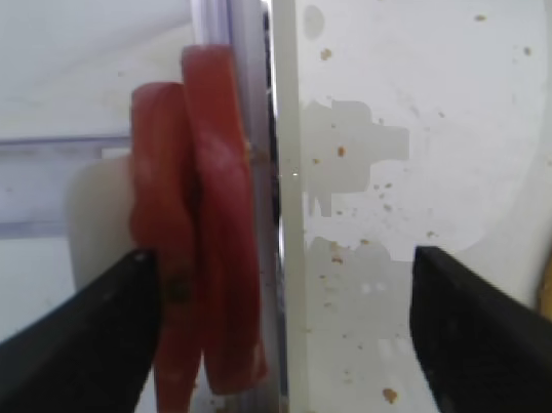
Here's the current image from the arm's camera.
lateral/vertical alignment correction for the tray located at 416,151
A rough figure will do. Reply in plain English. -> Adjust 5 cm right and 1 cm up.
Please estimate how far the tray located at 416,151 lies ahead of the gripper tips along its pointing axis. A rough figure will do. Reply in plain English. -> Still 6 cm.
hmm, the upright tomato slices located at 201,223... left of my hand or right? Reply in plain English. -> Left!
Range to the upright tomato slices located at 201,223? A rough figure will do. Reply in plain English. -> I'd estimate 12 cm.
